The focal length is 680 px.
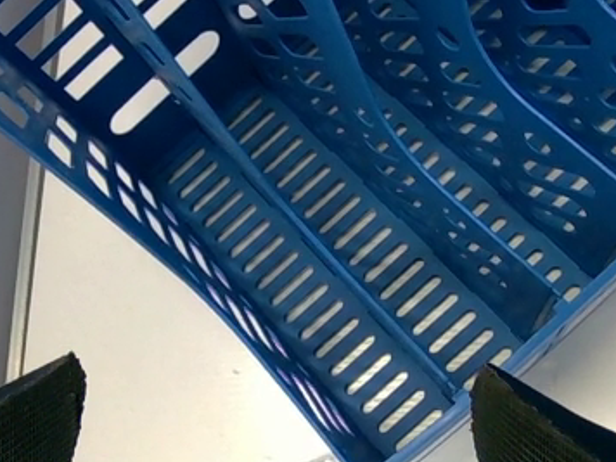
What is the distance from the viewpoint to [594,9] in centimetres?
28.5

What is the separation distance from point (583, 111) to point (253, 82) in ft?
0.682

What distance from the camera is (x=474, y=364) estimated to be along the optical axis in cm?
37.1

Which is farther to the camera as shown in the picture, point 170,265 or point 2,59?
point 2,59

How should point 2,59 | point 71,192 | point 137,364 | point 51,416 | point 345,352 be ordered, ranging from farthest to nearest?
point 71,192, point 137,364, point 345,352, point 2,59, point 51,416

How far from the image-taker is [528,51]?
0.353 m

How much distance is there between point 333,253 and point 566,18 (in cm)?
18.0

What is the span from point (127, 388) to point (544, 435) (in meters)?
0.362

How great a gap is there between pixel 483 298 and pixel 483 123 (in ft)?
0.315

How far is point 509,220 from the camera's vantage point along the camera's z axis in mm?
389

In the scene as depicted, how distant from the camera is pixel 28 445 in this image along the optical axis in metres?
0.117

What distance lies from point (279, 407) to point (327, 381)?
0.111ft

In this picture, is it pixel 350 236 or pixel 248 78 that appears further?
pixel 248 78

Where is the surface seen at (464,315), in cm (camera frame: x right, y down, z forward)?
(8.9, 4.9, 38.5)

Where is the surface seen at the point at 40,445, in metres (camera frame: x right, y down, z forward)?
(-0.050, 0.040, 0.122)

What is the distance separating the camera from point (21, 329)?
1.504 ft

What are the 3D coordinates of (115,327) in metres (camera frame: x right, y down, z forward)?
(-0.126, 0.064, 0.438)

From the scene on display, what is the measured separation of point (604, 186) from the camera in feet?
0.942

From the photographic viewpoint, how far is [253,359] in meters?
0.408

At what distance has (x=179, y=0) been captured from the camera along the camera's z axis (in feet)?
1.278

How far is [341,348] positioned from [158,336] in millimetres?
121

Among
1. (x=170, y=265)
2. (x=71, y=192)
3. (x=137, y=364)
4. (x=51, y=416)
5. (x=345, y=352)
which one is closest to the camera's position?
(x=51, y=416)

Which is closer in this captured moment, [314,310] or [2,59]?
[2,59]
